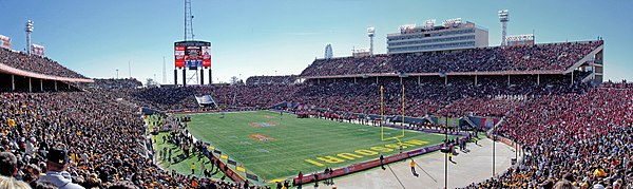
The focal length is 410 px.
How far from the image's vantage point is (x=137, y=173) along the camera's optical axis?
1303 centimetres

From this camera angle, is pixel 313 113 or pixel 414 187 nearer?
pixel 414 187

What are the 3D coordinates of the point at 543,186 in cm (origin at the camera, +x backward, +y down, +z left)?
(-643, 142, -353)

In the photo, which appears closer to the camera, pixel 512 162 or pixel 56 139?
pixel 56 139

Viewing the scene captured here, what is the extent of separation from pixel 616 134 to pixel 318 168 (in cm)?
1630

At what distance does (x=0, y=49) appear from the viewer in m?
41.5

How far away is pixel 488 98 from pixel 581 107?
14153 millimetres

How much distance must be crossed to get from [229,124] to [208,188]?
1484 inches

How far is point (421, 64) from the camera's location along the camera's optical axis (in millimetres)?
67562

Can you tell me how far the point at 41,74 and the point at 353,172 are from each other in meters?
29.6

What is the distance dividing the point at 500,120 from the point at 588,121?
37.7ft

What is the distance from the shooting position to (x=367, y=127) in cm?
4519

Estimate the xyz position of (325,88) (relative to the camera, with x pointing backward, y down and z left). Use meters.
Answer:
(-75.56, -1.16, -1.64)

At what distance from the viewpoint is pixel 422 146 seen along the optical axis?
33.2 meters

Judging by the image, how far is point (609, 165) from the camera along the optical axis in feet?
47.7

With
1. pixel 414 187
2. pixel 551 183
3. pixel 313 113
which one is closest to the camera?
pixel 551 183

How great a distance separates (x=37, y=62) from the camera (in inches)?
1789

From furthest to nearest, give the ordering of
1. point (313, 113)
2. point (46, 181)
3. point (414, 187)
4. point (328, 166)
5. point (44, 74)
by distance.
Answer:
point (313, 113) > point (44, 74) > point (328, 166) > point (414, 187) > point (46, 181)

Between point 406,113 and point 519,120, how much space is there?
575 inches

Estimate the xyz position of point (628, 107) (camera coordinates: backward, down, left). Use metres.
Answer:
(-30.12, 0.92, -22.69)

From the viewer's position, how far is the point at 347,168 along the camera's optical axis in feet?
79.8

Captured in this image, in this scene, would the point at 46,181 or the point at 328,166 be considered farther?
the point at 328,166

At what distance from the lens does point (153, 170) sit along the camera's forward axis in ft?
56.7
